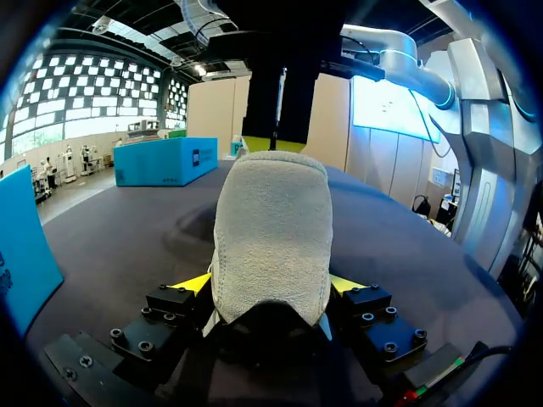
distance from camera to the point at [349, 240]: 9.6 inches
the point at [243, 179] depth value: 3.3 inches
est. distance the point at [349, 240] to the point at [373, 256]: 1.9 inches
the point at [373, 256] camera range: 8.1 inches
